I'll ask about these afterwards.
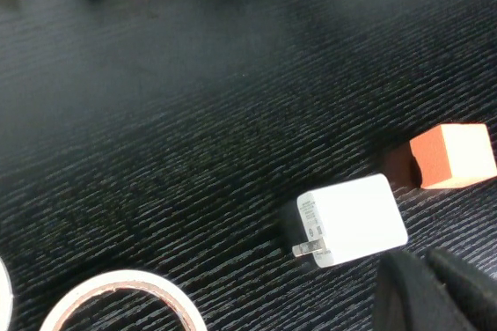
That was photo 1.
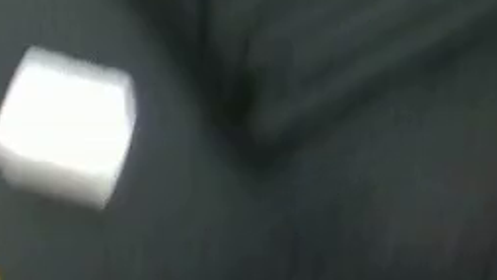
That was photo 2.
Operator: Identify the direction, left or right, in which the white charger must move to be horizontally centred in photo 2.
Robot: right
